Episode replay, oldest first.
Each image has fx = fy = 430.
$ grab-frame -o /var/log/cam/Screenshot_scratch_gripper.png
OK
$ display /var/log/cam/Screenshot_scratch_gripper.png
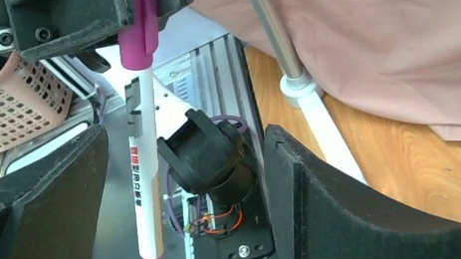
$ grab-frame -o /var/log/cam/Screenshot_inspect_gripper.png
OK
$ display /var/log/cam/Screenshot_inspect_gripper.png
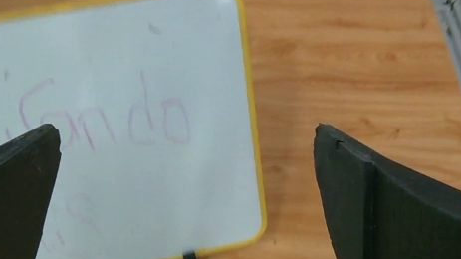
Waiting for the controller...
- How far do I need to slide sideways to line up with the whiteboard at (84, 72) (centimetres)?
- My estimate is 9.8 cm to the left.
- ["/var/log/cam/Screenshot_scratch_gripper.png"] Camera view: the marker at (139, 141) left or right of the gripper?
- Left, that's it.
